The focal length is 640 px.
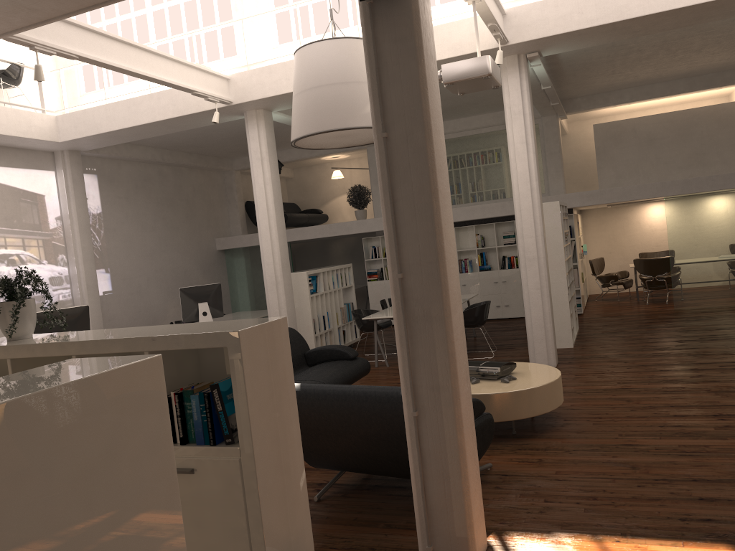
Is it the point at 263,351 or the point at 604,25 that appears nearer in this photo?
the point at 263,351

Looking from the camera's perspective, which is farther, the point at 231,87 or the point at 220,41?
the point at 220,41

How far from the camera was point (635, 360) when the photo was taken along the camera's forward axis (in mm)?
10105

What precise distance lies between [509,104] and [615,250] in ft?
35.5

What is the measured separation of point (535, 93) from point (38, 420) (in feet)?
41.1

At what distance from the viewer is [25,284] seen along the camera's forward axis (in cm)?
447

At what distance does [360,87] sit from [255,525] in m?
5.33

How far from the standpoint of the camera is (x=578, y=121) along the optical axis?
19425mm

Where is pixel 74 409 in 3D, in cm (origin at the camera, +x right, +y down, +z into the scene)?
(-109, 50, 236)

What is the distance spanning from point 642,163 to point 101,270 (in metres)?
13.2

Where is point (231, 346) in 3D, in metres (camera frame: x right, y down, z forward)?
(-0.74, 0.38, 3.44)

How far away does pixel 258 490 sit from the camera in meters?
3.46

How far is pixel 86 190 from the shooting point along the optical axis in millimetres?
14330

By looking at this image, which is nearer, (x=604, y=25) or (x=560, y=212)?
(x=604, y=25)

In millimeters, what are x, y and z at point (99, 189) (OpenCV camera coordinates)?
(-6187, -1979, 14690)

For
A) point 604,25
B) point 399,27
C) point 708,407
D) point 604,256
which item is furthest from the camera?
point 604,256

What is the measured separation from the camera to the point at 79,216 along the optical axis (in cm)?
1362

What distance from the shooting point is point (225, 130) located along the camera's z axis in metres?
15.0

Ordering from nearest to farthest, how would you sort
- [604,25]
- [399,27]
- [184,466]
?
[184,466], [399,27], [604,25]

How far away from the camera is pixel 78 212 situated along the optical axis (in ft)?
44.7

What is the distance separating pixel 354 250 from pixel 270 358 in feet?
61.7

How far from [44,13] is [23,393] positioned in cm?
565

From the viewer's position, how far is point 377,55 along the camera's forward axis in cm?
425
